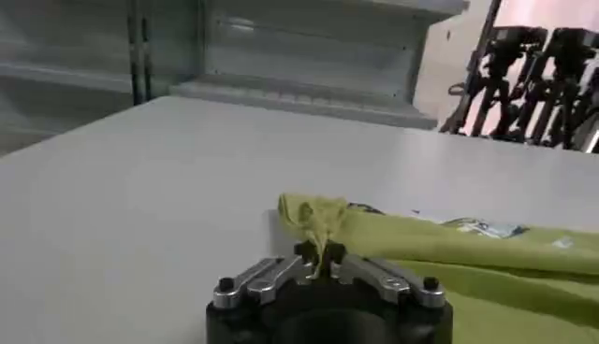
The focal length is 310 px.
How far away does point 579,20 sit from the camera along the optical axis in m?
1.425

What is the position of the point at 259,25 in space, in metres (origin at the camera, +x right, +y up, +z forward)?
(-0.166, 0.612, 1.253)

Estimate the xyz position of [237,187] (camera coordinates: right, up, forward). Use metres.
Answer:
(-0.055, -0.010, 0.270)

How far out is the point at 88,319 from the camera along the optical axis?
0.470 ft

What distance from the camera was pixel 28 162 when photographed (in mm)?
263

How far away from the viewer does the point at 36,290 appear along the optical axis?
6.04 inches

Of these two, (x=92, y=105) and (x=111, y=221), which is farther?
(x=92, y=105)

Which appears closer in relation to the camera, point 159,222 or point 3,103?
point 159,222

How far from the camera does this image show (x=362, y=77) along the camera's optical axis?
1335 mm

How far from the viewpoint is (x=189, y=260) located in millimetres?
185

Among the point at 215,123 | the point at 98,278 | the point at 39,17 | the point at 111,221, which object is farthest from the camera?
the point at 39,17

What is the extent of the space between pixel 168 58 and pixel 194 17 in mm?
297

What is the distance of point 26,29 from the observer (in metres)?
1.190

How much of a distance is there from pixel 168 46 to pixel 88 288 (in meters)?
1.037

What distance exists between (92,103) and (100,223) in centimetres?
139.7

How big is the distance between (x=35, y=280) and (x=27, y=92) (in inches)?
61.57

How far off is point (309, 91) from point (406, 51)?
0.556 meters

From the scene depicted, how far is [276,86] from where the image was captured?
1034 mm

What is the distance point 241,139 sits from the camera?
0.376 metres

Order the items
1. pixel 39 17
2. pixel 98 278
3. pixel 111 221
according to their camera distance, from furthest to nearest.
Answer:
1. pixel 39 17
2. pixel 111 221
3. pixel 98 278

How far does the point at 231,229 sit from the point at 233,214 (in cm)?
1.9

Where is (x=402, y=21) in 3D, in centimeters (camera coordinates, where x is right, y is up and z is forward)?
(41.6, 62.7, 124.8)

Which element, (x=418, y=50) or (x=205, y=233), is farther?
(x=418, y=50)
